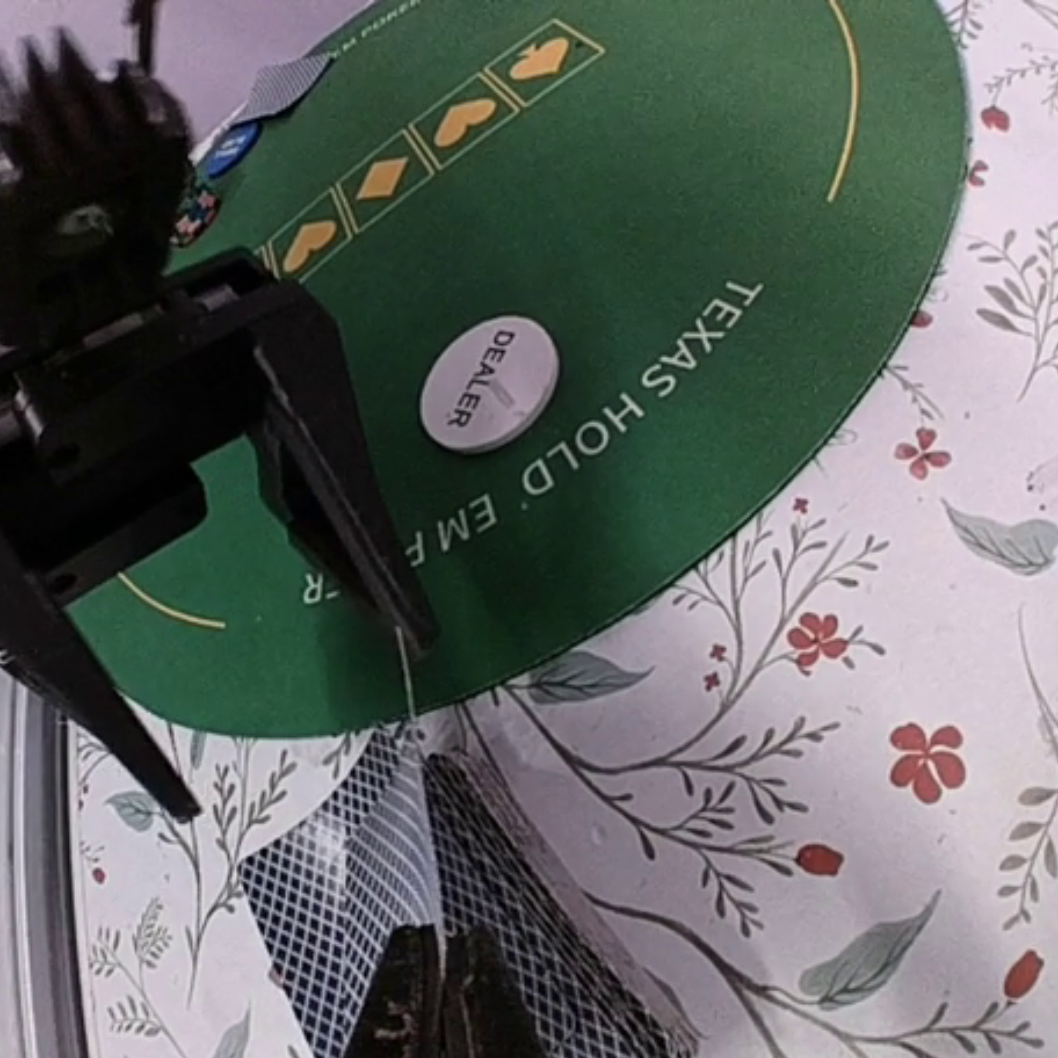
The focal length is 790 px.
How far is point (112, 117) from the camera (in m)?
0.086
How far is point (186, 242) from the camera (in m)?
0.431
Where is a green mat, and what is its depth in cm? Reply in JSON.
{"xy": [613, 212], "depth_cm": 23.6}
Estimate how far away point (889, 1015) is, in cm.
11.5
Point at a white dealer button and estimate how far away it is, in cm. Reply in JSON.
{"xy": [490, 379], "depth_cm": 23.4}
